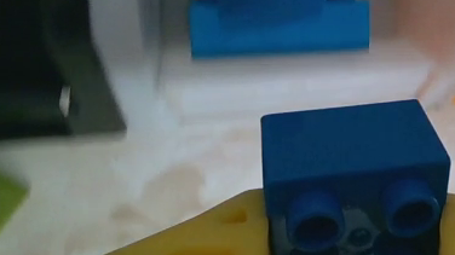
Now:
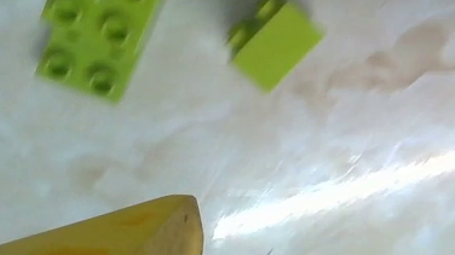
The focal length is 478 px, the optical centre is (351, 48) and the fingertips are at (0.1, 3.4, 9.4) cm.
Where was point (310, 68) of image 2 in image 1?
[39, 240]
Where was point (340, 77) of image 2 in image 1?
[80, 242]
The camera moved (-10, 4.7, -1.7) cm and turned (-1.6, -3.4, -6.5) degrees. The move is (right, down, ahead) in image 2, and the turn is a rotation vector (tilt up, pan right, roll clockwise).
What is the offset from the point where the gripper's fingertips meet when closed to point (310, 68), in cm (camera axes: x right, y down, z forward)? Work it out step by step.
Match in image 1: (39, 240)
Lens distortion: small
With the camera's turn undone = (39, 240) rotated by (1.6, 3.4, 6.5) degrees = (63, 185)
Disparity in x = 63 - 310 = -247 px
Pixels from centre = 63 - 351 = -288 px
Depth = (focal length * move right - pixels from centre * move ahead) / disparity = (478 * (-10) - (-288) * (-1.7)) / (-247) = (-4780 - 489.6) / (-247) = -5269.6 / (-247) = 21.3 cm
Right of the camera = (x - centre x) * depth / focal length = (310 - 351) * 21.3 / 478 = -1.8 cm
Down from the camera = (y - centre y) * depth / focal length = (68 - 48) * 21.3 / 478 = 0.9 cm
From the fingertips = (right, down, depth) - fingertips = (-1.8, 0.9, 21.3) - (0.1, 3.4, 9.4) = (-1.9, -2.5, 11.9) cm
Between the fingers? no
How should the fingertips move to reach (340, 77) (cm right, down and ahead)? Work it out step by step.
Match in image 1: (80, 242)
Lens distortion: small
With the camera's turn undone = (80, 242) rotated by (1.6, 3.4, 6.5) degrees = (100, 192)
Disparity in x = 100 - 340 = -240 px
Pixels from centre = 100 - 351 = -251 px
Depth = (focal length * move right - pixels from centre * move ahead) / disparity = (478 * (-10) - (-251) * (-1.7)) / (-240) = (-4780 - 426.7) / (-240) = -5206.7 / (-240) = 21.7 cm
Right of the camera = (x - centre x) * depth / focal length = (340 - 351) * 21.7 / 478 = -0.5 cm
Down from the camera = (y - centre y) * depth / focal length = (77 - 48) * 21.7 / 478 = 1.3 cm
From the fingertips = (right, down, depth) - fingertips = (-0.5, 1.3, 21.7) - (0.1, 3.4, 9.4) = (-0.6, -2.1, 12.3) cm
Between the fingers? no
